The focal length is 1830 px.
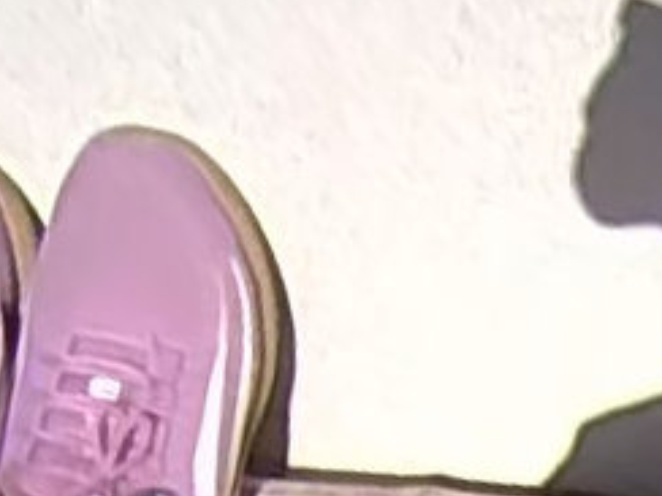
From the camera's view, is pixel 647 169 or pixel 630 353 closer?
pixel 647 169

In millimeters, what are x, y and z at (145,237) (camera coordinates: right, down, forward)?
(-70, -4, 707)

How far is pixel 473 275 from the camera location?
74.9 cm

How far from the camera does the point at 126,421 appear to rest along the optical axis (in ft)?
2.351

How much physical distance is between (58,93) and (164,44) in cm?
5.9

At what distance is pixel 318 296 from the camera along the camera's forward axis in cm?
78.7

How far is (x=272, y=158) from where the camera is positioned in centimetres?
73.1

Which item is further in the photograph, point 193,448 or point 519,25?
point 193,448

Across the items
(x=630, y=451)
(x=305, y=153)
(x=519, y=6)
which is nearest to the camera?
(x=519, y=6)

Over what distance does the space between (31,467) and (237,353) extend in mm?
89

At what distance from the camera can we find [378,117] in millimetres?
697

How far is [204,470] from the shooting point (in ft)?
2.410

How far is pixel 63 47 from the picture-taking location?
2.349ft

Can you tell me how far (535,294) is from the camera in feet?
2.457

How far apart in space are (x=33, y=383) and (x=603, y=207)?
0.756ft

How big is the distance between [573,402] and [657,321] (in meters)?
0.066

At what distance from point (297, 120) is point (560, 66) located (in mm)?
111

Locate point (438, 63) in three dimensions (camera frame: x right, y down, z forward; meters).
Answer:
(0.039, -0.067, 0.672)

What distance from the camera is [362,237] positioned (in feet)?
2.460

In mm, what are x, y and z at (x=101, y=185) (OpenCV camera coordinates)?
(-87, -24, 720)

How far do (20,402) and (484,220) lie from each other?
193 mm

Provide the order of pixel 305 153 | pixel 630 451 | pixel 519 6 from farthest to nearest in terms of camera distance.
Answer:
pixel 630 451 > pixel 305 153 > pixel 519 6

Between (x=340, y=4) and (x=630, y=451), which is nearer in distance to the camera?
(x=340, y=4)
